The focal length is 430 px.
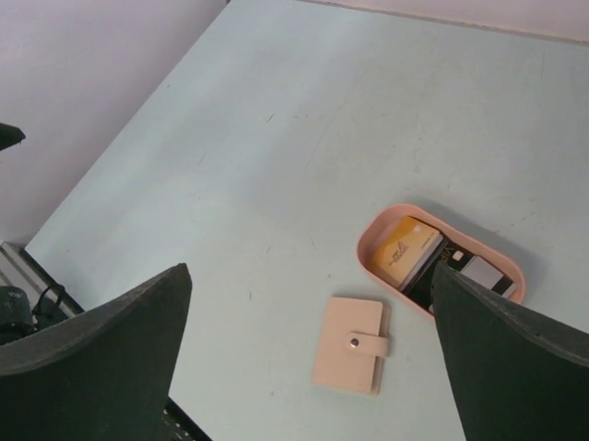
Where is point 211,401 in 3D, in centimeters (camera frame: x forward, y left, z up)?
(54.7, 10.4, -23.1)

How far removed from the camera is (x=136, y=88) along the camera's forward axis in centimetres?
94.9

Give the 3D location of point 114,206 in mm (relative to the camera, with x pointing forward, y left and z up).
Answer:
(796, 327, 25)

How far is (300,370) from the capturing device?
1.705ft

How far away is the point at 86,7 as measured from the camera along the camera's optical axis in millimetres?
816

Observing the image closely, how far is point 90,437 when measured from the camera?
0.083 m

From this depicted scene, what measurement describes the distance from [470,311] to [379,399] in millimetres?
402

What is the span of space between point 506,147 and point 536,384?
0.541 m

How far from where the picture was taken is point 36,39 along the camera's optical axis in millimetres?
777

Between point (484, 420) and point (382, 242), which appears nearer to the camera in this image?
point (484, 420)

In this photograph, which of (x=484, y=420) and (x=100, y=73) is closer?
(x=484, y=420)

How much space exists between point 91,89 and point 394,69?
1.968ft

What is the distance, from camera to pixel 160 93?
35.58 inches

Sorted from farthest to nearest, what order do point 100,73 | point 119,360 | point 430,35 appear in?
point 100,73
point 430,35
point 119,360

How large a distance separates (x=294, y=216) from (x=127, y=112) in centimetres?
54.0

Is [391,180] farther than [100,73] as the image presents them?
No

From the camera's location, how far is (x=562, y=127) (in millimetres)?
532

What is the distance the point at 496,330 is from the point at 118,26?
3.160 feet

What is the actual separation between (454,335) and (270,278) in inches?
18.99

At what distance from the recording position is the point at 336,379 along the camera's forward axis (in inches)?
19.00

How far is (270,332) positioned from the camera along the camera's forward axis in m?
0.558

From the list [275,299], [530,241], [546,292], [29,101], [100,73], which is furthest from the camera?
[100,73]

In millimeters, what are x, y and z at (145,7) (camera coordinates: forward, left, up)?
(895, 305, 437)
